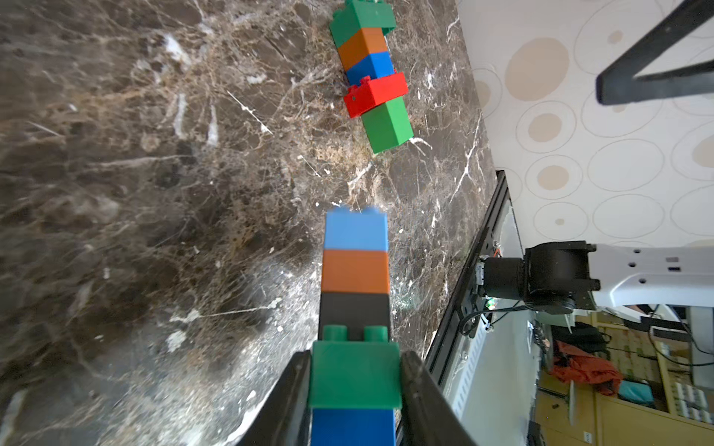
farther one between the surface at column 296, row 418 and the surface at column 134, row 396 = surface at column 134, row 396
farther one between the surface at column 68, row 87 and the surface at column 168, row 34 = surface at column 168, row 34
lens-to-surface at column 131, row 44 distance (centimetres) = 13
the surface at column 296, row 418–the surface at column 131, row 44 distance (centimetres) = 18
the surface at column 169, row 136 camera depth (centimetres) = 14
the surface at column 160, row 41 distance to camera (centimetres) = 14
